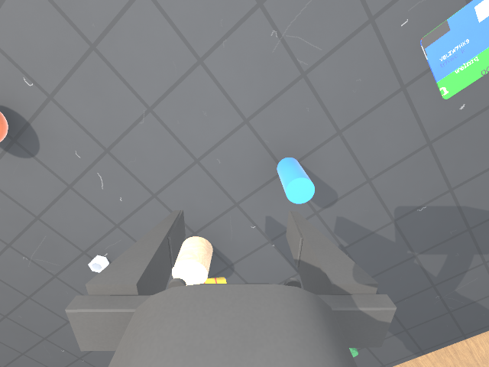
left-right and up-down from the tool axis to the nut:
left 0.16 metres; down 0.11 metres
left-right and up-down from the tool axis to the cylinder at x=295, y=181:
right 0.04 metres; up 0.01 metres
left-right and up-down from the tool axis to the cylinder at x=193, y=261:
left 0.04 metres; down 0.07 metres
left-right and up-down from the tool axis to the point at x=2, y=51:
left 0.18 metres; up 0.10 metres
